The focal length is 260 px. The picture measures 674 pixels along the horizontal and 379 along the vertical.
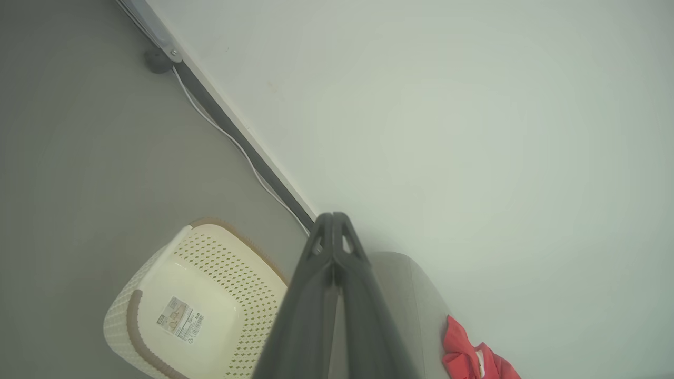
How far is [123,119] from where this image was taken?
21.09 inches

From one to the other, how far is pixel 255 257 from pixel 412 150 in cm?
52.3

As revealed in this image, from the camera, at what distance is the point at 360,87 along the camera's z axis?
67.4cm

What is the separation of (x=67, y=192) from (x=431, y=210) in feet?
2.965

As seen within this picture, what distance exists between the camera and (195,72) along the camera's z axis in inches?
27.59

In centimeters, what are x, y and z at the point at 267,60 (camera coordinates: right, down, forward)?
(-18.9, -36.8, 66.7)

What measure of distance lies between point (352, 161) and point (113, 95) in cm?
61.1

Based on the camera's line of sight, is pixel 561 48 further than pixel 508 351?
No

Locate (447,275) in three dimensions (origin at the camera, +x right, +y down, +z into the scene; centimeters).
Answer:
(44.1, 30.8, 105.2)

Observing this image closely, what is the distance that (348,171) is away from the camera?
0.834 meters

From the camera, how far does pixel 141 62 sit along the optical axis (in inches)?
24.52

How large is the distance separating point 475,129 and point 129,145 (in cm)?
83.3

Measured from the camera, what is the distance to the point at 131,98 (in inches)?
22.45

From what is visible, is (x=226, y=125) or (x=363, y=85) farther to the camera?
(x=226, y=125)

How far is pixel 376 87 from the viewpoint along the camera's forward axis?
0.668m

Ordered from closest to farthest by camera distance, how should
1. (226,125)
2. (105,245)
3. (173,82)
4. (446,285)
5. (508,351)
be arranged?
(105,245), (173,82), (226,125), (446,285), (508,351)

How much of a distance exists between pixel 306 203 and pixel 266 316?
446 mm

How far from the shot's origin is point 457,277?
1.047 meters

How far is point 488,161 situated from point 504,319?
0.858 metres

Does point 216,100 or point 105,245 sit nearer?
point 105,245

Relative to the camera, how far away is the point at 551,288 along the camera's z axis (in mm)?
989

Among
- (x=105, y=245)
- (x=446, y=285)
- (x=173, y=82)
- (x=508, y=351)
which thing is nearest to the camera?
(x=105, y=245)

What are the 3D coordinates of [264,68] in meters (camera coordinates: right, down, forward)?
(-0.201, -0.353, 0.681)
